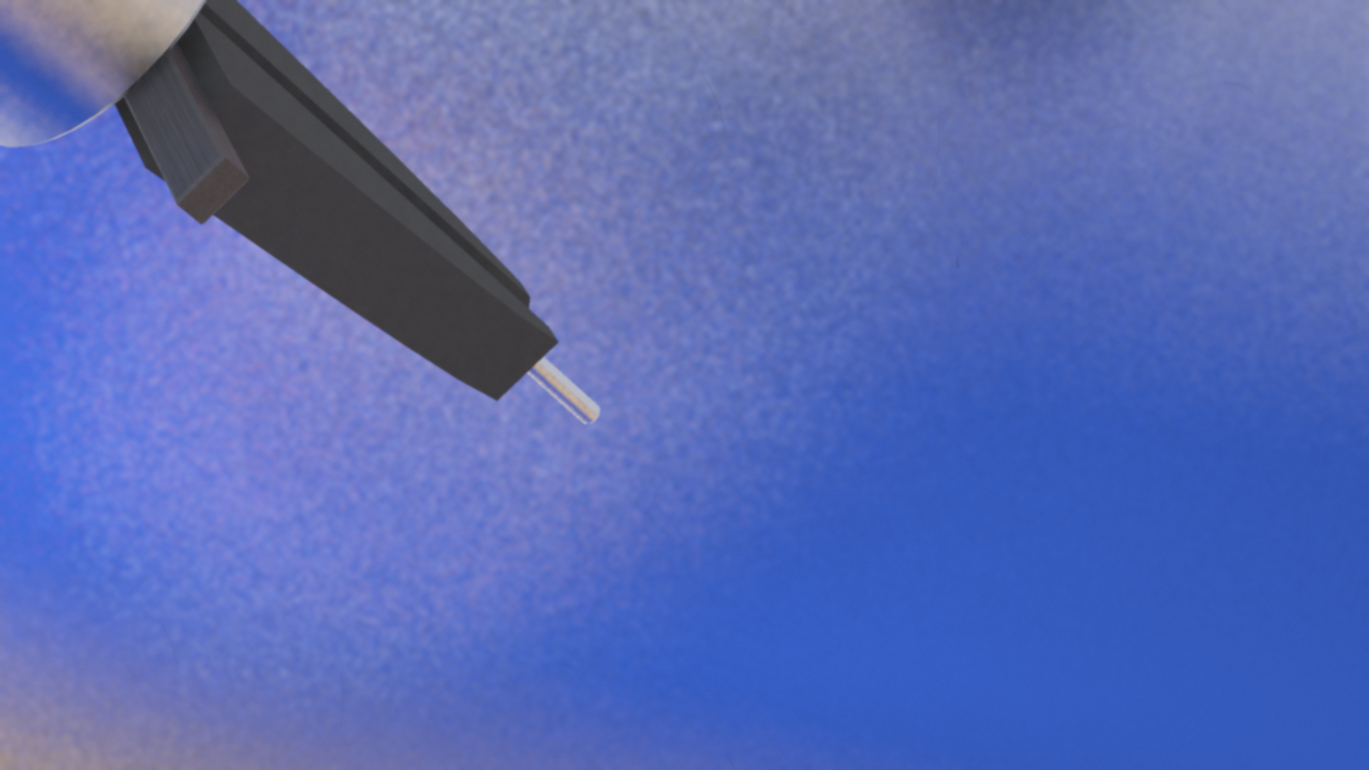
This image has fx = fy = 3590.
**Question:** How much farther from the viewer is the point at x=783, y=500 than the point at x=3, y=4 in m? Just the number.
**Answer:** 0.226

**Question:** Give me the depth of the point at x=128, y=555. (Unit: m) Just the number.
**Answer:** 0.848

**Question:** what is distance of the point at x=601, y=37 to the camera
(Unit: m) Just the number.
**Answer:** 0.731

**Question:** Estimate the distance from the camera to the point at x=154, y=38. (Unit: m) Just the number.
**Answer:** 0.534

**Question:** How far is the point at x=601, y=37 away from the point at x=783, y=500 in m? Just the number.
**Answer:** 0.104

